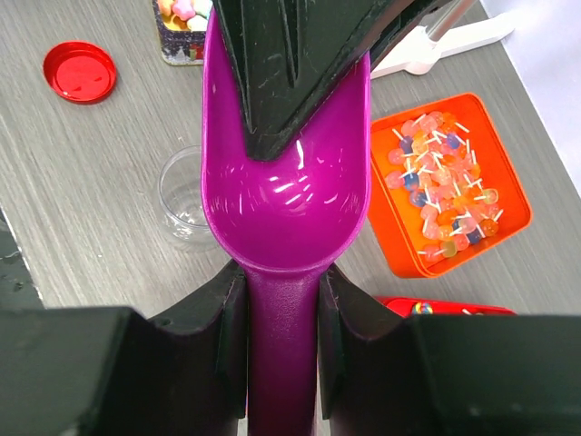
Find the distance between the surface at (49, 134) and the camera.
I'd estimate 0.343 metres.

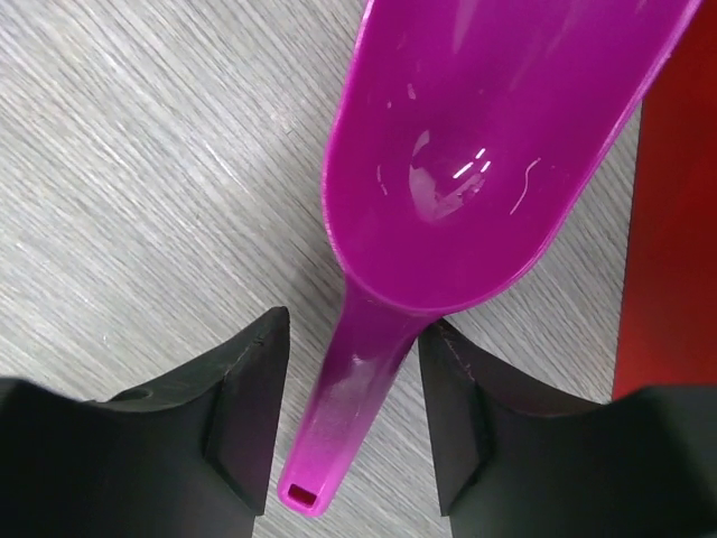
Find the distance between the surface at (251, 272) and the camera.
I'd estimate 0.155 metres.

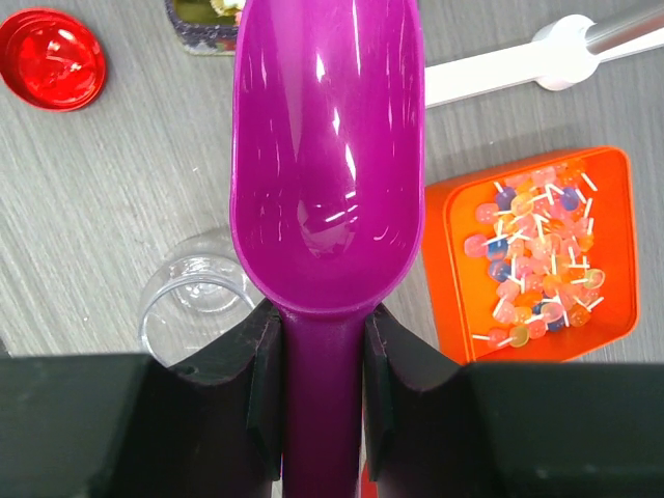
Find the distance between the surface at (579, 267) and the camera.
I'd estimate 0.407 metres.

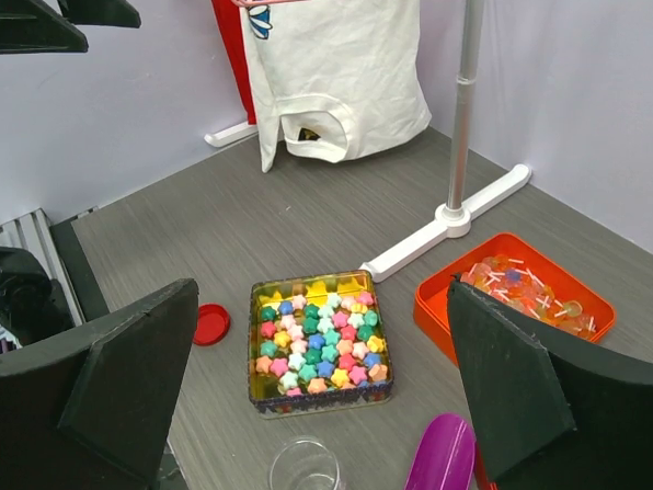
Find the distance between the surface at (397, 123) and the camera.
I'd estimate 0.769 metres.

